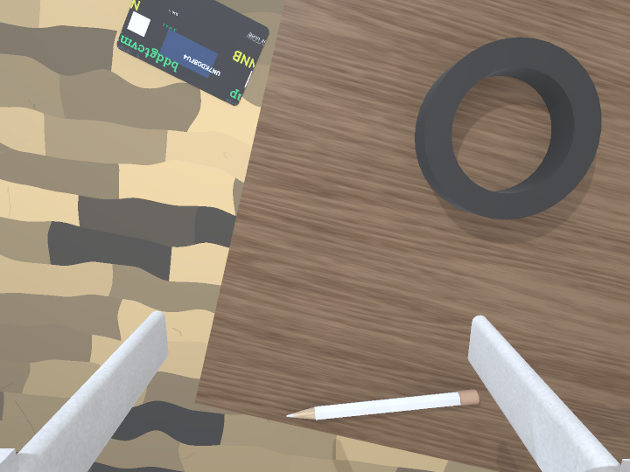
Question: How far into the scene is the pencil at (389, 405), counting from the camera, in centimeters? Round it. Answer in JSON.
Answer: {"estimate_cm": 29}

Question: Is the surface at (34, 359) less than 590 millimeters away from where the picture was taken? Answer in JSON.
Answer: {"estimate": true}

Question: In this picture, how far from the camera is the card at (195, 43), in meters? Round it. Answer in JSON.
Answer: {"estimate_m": 0.26}

